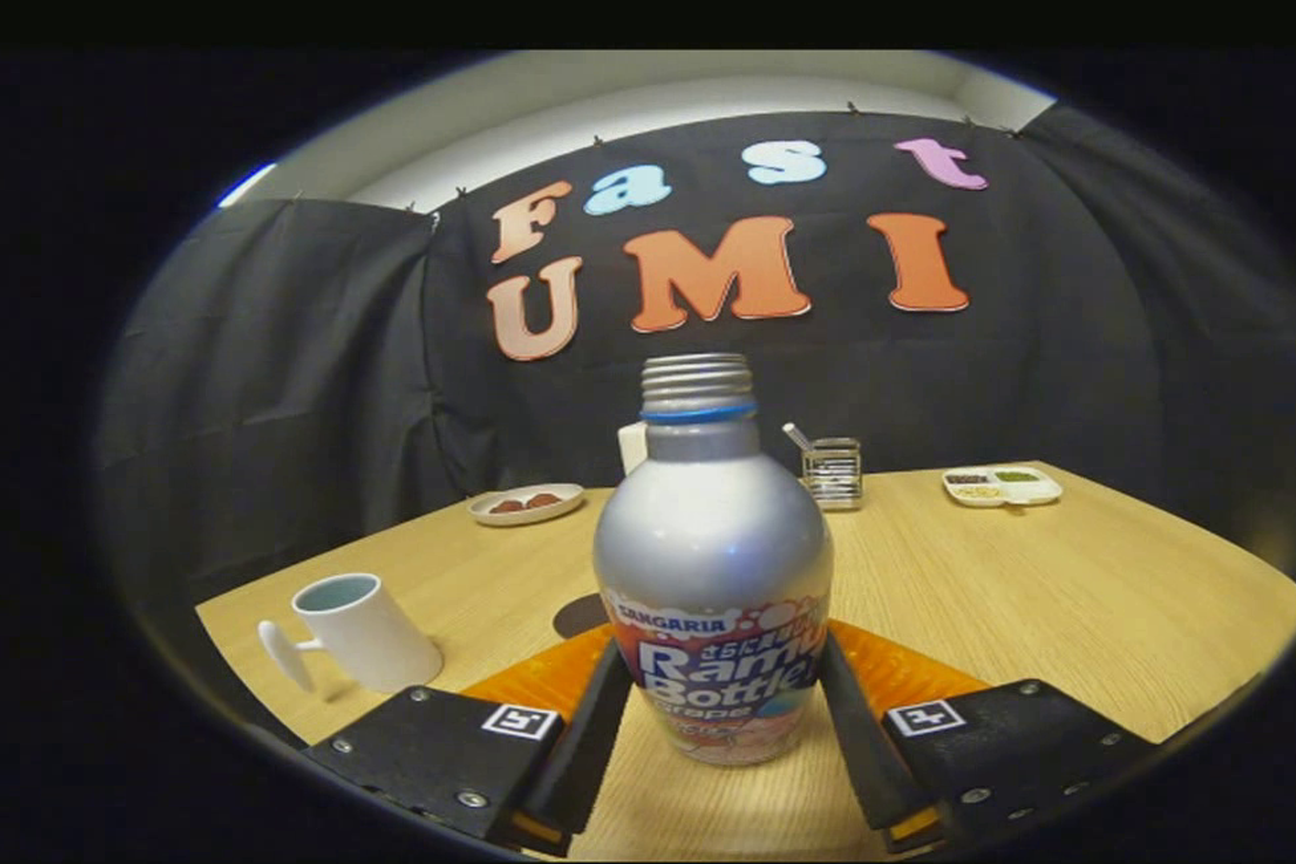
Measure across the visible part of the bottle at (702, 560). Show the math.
True span: about 6.0 cm
Endpoints: (594, 560), (831, 560)
Span in pixels = 831 - 594 = 237 px
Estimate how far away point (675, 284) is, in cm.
88.7
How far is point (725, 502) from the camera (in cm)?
9.8
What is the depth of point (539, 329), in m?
0.99
